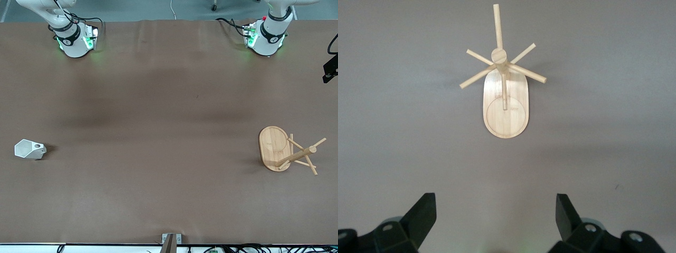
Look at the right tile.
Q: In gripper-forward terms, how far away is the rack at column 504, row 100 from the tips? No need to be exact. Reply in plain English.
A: Still 41 centimetres.
